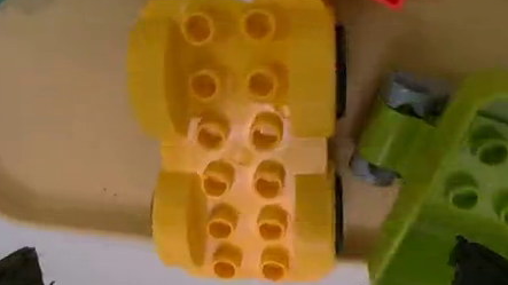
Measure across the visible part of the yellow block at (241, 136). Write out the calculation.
Real size ≈ 5.0 cm
Edges: (155, 136), (328, 136)
Size in pixels = 328 - 155 = 173 px
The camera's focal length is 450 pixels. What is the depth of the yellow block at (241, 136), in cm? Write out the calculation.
Depth = focal length · real size / size in pixels = 450 · 5.0 / 173 = 13.0 cm
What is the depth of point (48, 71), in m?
0.158
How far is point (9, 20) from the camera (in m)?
0.152
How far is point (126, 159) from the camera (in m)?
0.169
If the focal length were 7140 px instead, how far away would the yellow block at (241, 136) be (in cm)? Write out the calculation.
Depth = focal length · real size / size in pixels = 7140 · 5.0 / 173 = 206.4 cm
